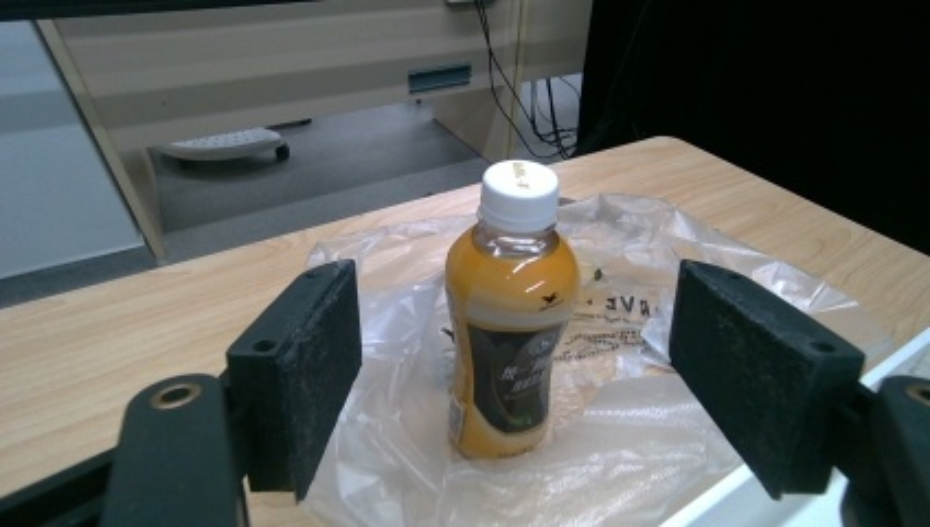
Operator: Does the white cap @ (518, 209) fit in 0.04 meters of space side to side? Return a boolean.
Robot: true
